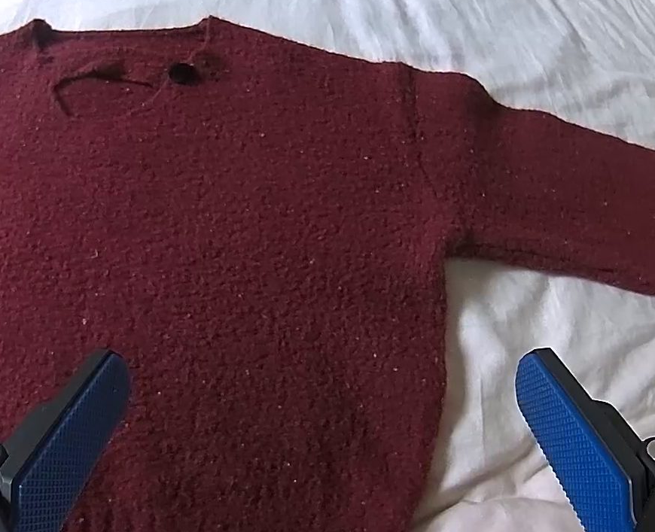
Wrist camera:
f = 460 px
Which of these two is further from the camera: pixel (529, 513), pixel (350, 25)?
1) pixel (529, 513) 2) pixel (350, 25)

2

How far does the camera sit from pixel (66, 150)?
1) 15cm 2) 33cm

2

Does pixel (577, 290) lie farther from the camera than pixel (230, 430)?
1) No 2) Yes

2

